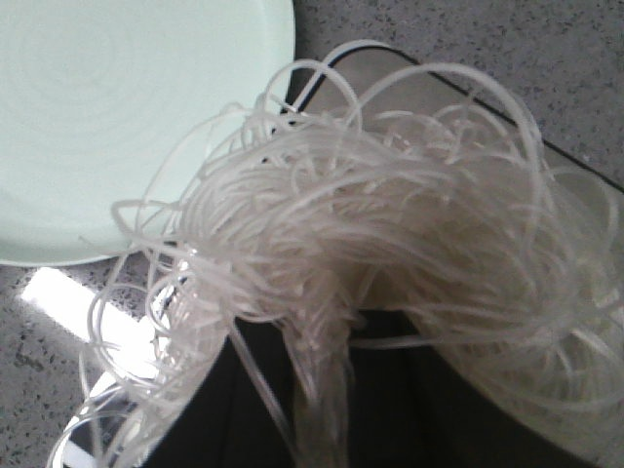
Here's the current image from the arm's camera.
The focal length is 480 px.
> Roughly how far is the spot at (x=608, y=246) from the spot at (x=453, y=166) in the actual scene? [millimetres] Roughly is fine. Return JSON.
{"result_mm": 71}
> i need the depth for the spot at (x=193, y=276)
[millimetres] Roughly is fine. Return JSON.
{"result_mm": 120}
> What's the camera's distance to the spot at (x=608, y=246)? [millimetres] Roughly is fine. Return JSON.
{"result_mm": 149}
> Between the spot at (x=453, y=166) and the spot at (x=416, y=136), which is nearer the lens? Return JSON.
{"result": "spot at (x=453, y=166)"}
